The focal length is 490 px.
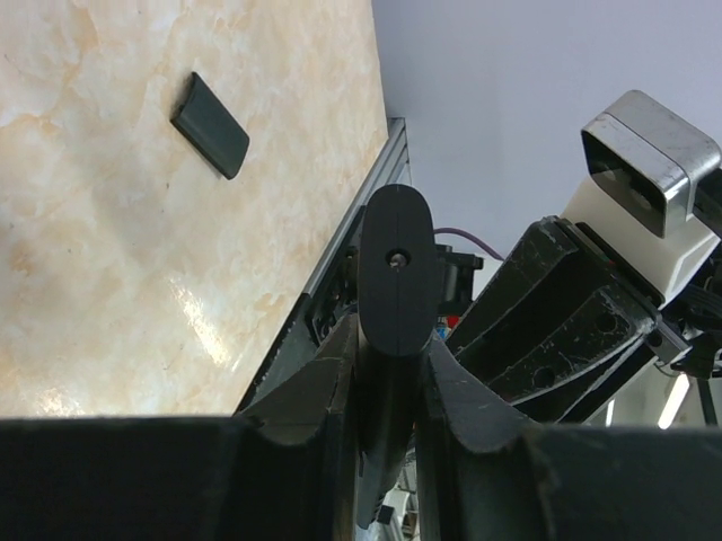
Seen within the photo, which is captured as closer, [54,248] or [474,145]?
[54,248]

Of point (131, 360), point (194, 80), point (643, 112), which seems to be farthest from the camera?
point (194, 80)

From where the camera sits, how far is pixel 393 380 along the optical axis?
0.303 feet

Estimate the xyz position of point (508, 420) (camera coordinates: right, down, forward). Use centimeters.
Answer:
(2.5, 2.5, 8.0)

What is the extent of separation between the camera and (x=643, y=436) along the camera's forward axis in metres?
0.035

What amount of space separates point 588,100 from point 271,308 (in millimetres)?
523

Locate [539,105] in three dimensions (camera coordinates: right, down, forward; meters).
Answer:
(0.255, -0.236, 0.679)

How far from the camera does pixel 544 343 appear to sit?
0.195m

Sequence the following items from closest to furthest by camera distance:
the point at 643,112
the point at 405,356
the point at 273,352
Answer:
the point at 405,356
the point at 643,112
the point at 273,352

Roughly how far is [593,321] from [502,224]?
0.684m

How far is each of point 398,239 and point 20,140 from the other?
201 mm

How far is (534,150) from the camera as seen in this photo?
72.9 centimetres

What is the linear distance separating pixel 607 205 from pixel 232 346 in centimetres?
28.7

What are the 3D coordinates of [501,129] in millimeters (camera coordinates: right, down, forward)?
(212, -213, 723)

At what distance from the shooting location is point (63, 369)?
0.804ft

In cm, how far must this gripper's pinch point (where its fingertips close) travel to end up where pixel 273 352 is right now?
31.5

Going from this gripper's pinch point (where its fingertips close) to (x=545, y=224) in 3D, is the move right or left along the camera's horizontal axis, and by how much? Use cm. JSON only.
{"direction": "right", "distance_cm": 7.1}

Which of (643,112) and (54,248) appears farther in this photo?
(54,248)

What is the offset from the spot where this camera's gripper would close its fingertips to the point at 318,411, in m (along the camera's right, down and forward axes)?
(-0.015, 0.005, -0.066)

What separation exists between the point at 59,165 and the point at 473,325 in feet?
0.673

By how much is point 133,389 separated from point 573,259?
25.0cm

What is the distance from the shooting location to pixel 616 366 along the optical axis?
7.58 inches

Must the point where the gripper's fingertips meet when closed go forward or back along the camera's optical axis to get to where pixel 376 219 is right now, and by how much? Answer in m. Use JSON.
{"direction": "back", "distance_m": 0.053}

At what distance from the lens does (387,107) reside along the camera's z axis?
75.8 centimetres

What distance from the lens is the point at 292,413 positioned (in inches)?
3.23

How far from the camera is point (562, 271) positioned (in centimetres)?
20.0

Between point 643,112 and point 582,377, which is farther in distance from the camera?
point 582,377
